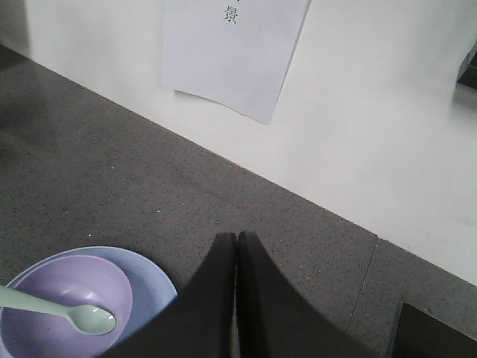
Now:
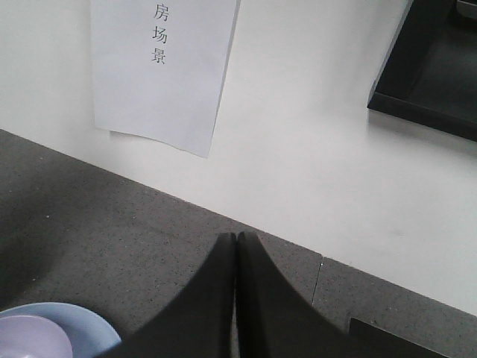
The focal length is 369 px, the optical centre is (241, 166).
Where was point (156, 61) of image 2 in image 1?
[228, 20]
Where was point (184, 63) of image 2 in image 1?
[257, 24]
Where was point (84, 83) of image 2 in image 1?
[154, 39]
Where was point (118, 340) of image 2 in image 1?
[173, 291]
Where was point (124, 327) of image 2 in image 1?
[178, 279]
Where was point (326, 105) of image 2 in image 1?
[407, 77]
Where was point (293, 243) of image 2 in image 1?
[348, 220]
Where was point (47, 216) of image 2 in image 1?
[112, 167]
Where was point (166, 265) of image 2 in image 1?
[220, 227]
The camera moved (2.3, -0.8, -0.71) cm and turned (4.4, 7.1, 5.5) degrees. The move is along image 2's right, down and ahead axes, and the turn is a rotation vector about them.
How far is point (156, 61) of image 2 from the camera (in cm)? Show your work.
Match in image 1: (228, 20)
Lens distortion: small
With the camera's turn undone = (228, 20) rotated by (-4.4, -7.1, -5.5) degrees = (170, 54)
Parallax in x = 170 - 156 = 14 px
Pixels from centre = 170 - 241 = -71 px
Depth = (focal length · move right - pixels from centre · move ahead) / parallax = (369 · 2.3 - (-71) · (-0.71)) / 14 = (848.7 - 50.41) / 14 = 798.29 / 14 = 57.0 cm
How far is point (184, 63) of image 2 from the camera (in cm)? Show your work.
Match in image 1: (257, 24)
Lens distortion: small
With the camera's turn undone = (257, 24) rotated by (-4.4, -7.1, -5.5) degrees = (199, 56)
Parallax in x = 199 - 184 = 15 px
Pixels from centre = 199 - 241 = -42 px
Depth = (focal length · move right - pixels from centre · move ahead) / parallax = (369 · 2.3 - (-42) · (-0.71)) / 15 = (848.7 - 29.82) / 15 = 818.88 / 15 = 54.6 cm
